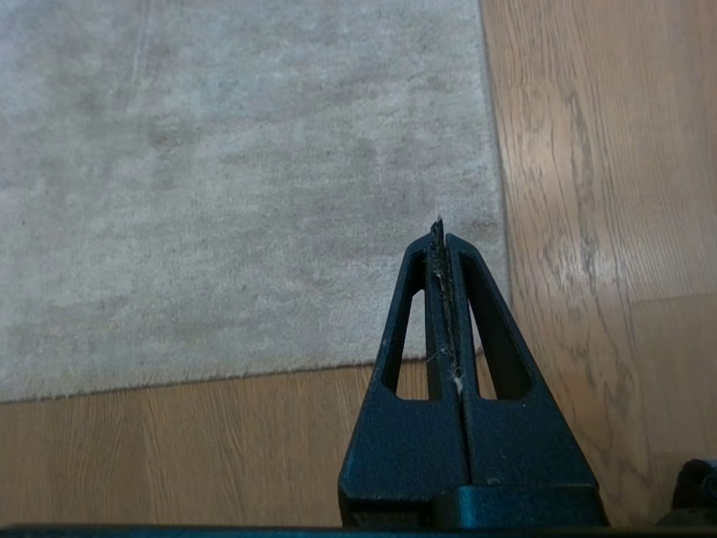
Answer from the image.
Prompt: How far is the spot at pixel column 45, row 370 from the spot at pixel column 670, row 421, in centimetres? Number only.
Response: 81.8

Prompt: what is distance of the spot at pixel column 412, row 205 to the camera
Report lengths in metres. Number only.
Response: 0.623

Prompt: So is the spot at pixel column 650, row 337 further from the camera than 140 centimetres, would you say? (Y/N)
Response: N

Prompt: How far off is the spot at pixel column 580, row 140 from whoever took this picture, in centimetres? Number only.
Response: 61.0

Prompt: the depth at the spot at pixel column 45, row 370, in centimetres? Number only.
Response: 67.8

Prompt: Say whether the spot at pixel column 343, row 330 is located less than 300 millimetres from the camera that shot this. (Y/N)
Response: N

